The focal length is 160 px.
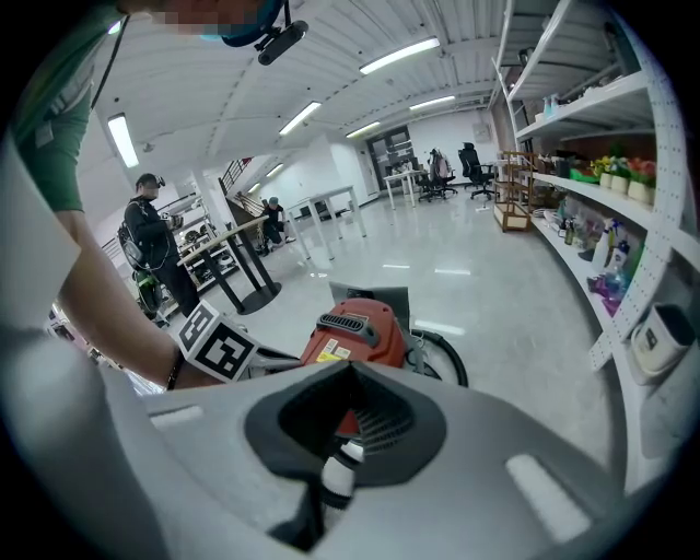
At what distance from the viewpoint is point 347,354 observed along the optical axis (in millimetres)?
297

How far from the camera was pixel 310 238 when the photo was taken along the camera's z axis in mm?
3562

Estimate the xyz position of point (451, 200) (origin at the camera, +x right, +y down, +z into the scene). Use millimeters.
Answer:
(2195, -1748, 3123)

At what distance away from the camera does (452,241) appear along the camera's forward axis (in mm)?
1507

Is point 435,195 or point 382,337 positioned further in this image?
point 435,195

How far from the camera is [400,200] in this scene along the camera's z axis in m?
4.642

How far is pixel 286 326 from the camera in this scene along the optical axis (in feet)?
3.721

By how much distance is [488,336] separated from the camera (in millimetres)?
612

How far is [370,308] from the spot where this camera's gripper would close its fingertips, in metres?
0.274

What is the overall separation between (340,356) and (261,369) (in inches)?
5.73

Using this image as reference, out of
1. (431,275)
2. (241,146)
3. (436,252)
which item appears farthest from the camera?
(241,146)

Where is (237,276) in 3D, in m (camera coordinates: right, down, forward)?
(-2.320, -0.077, 2.994)

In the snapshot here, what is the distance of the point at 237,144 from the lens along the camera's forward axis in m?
2.948

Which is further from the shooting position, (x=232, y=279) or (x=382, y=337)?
(x=232, y=279)

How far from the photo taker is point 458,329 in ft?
2.322

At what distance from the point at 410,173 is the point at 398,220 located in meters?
1.415

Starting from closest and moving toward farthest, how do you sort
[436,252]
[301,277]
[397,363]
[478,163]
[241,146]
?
[397,363]
[436,252]
[301,277]
[478,163]
[241,146]

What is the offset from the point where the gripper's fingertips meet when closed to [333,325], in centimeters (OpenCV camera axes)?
(-3.1, 4.0, 22.2)

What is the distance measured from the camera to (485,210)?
2.025 metres

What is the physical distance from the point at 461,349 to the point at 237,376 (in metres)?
0.794

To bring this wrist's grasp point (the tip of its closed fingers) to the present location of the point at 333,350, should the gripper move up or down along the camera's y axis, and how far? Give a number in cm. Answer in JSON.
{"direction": "down", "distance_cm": 8.9}

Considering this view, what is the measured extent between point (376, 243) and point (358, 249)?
25.3 centimetres

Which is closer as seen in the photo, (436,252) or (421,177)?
(436,252)

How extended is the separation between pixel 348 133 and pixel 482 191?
435.8cm

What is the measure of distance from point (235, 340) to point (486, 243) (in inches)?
71.38

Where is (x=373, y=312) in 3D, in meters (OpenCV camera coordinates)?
(0.049, 0.073, 0.364)

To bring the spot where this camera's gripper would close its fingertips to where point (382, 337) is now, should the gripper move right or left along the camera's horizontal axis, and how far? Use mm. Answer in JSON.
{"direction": "right", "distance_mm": 67}
